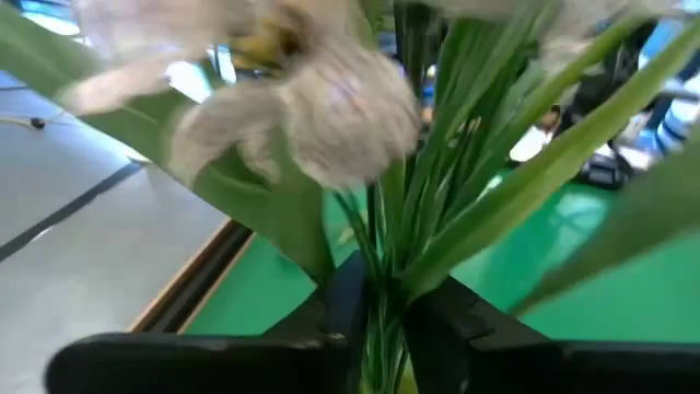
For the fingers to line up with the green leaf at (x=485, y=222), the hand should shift 21 mm to the right.
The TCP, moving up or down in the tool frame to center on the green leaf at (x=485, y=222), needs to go 22 mm up.
